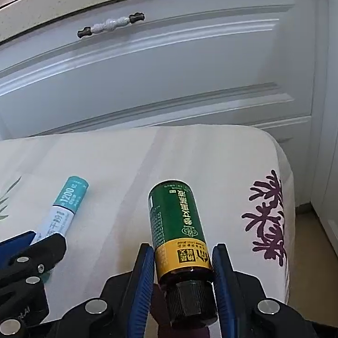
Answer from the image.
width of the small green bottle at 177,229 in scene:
2.2 cm.
